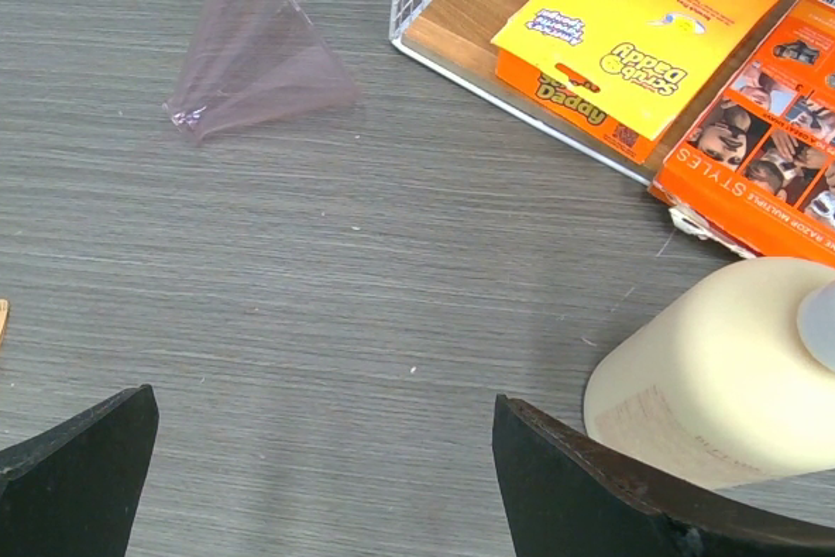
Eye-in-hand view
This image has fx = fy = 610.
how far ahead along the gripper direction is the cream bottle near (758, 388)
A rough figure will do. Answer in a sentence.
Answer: Along the tool axis, the cream bottle near (758, 388) sits beyond the tool tip by 3 cm.
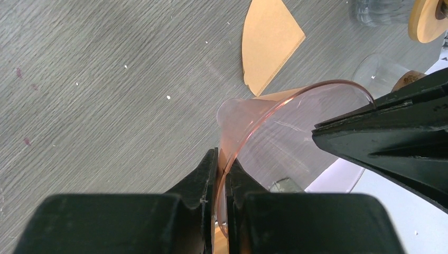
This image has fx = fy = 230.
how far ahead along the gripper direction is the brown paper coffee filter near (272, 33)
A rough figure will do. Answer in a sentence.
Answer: Along the tool axis, the brown paper coffee filter near (272, 33) sits beyond the tool tip by 21 cm.
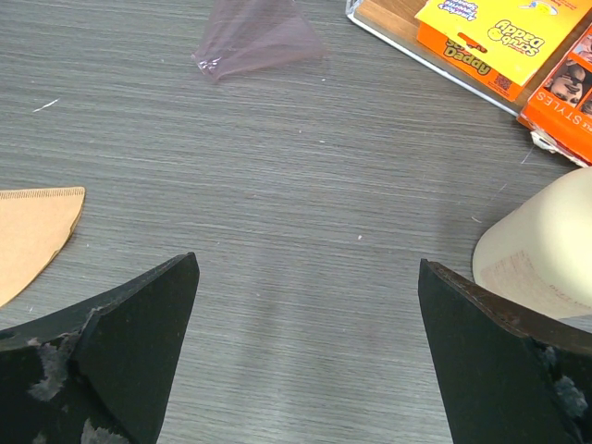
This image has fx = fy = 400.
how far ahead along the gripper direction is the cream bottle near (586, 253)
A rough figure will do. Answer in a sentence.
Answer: Along the tool axis, the cream bottle near (586, 253) sits beyond the tool tip by 3 cm.
